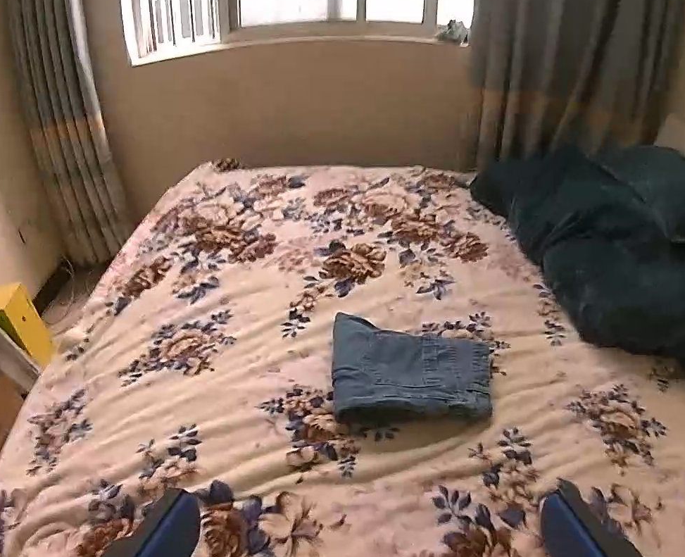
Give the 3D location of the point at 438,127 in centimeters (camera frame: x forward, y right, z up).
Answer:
(159.2, 35.9, 60.2)

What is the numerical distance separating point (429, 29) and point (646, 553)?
1.751 m

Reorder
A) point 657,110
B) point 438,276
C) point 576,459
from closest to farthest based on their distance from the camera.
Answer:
point 576,459, point 438,276, point 657,110

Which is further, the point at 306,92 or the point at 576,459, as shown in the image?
the point at 306,92

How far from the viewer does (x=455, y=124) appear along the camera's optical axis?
1577 millimetres

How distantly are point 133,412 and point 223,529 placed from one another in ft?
0.977

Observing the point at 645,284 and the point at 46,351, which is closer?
the point at 645,284

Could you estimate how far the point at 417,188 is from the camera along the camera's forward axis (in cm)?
136.5

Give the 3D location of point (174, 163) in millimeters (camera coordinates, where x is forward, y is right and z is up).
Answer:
(1746, -725, 526)

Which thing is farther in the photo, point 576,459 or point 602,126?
point 602,126

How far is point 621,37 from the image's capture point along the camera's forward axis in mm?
1180

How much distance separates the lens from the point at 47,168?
1601 millimetres

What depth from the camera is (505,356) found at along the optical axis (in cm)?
79.6

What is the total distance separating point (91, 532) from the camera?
1.677ft

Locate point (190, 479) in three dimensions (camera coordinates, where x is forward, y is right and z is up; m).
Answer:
(0.592, -0.243, -0.303)

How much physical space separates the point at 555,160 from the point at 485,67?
42.1 cm

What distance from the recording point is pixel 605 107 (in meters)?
1.344

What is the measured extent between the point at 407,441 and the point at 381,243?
573mm

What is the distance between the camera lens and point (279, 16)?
4.980 feet

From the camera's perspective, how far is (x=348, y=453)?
0.634m

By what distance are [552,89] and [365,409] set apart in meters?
1.364

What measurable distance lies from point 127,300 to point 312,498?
2.252ft

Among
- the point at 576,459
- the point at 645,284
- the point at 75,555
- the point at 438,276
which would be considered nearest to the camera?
the point at 75,555
